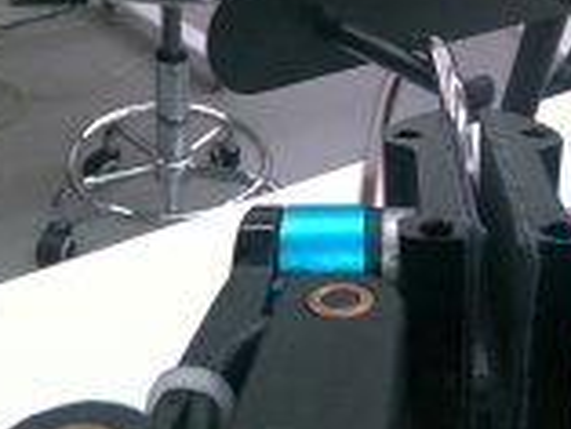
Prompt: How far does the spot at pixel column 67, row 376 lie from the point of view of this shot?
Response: Its depth is about 32.0 centimeters.

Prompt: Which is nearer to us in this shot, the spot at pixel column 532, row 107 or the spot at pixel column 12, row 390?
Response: I'd say the spot at pixel column 532, row 107.

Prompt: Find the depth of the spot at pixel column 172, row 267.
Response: Looks like 38.7 centimeters.

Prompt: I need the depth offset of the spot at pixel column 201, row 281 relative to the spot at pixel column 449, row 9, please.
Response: Close to 20.2 centimeters.

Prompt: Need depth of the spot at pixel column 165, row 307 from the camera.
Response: Roughly 36.0 centimeters from the viewpoint.

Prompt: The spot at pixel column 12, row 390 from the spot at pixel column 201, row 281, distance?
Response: Estimated: 9.7 centimeters.

